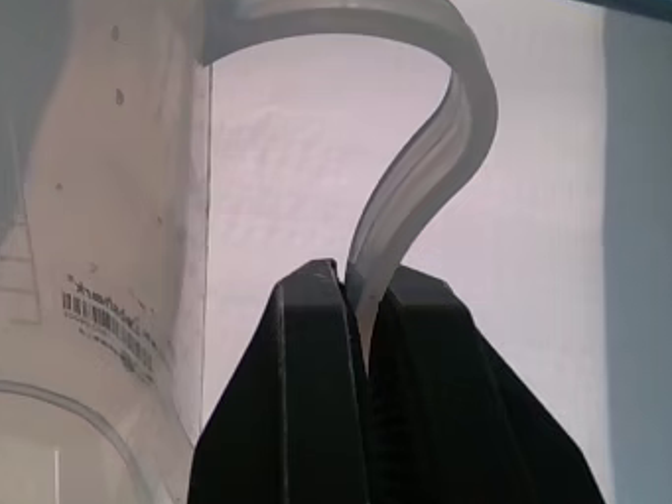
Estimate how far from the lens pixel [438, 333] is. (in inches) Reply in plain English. Pixel [438, 333] sits about 3.1 inches away.
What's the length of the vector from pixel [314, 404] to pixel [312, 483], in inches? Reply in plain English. Around 0.3 inches, point to point.
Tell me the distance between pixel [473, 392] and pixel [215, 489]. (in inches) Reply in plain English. That's roughly 1.0 inches.
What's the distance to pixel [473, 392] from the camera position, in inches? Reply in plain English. Its depth is about 2.9 inches.
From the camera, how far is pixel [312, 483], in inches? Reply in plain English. Roughly 2.5 inches.
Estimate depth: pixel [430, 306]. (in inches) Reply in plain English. It's roughly 3.2 inches from the lens.
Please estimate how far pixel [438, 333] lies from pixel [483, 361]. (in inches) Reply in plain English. 0.2 inches
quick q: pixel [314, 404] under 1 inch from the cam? No
